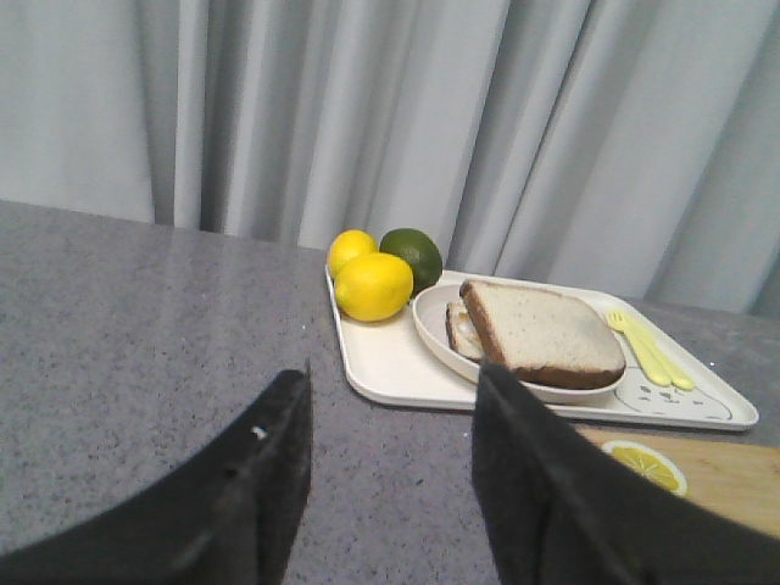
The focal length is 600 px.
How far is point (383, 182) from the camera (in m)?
0.737
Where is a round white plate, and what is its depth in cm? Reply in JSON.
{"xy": [429, 307], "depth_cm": 60.1}
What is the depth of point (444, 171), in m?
0.703
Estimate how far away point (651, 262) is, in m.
0.812
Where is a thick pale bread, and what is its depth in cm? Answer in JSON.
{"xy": [542, 334], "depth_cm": 51.4}
